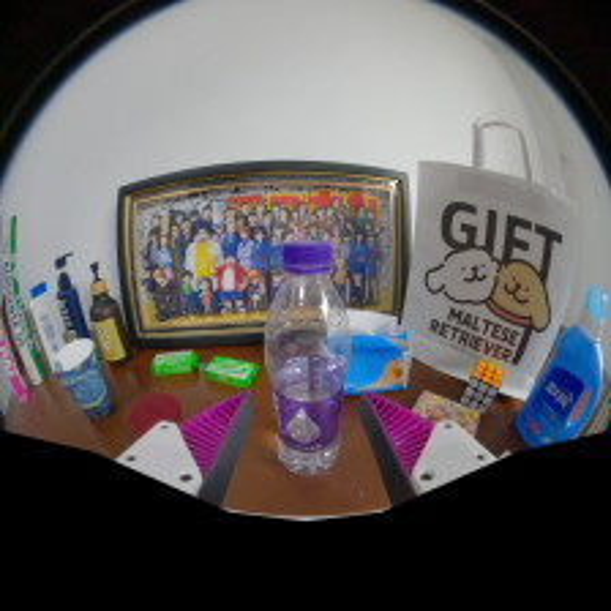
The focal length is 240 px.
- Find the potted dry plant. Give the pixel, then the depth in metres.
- I can't see the potted dry plant here.
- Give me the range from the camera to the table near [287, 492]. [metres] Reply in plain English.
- It's 0.188 m away.
